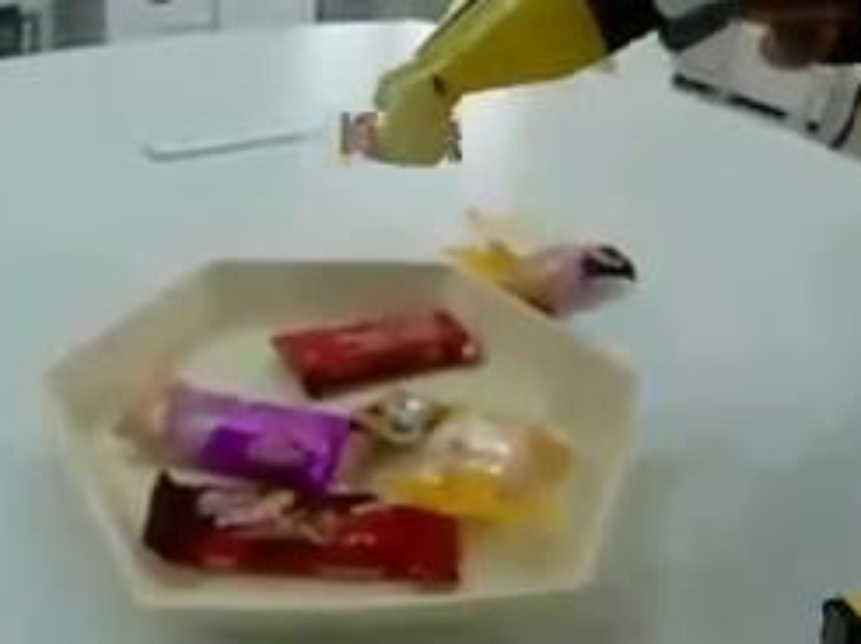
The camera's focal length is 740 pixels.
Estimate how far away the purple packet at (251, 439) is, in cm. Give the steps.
True size ≈ 6.7 cm
Edges: (161, 423), (347, 456)
Apparent size = √((347 - 161)² + (456 - 423)²) = 189 px
Depth = focal length · true size / apparent size = 740 · 6.7 / 189 = 26.2 cm
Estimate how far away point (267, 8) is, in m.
2.509
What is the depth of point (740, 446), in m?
0.291
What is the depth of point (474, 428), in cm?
26.4
